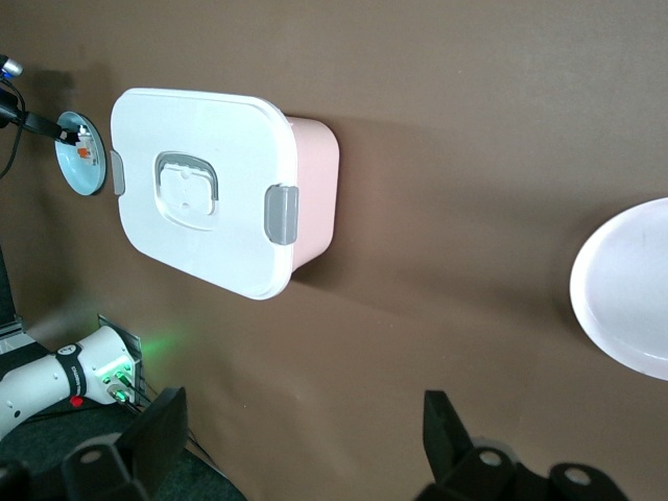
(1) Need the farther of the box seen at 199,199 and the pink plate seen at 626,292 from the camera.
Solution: the box
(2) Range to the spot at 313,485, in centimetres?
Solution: 76.6cm
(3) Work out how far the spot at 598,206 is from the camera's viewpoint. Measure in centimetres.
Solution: 40.9cm
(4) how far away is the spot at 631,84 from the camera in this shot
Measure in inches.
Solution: 14.6in
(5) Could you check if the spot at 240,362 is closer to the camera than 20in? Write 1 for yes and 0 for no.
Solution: 0
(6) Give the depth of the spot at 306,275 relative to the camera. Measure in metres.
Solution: 0.646m
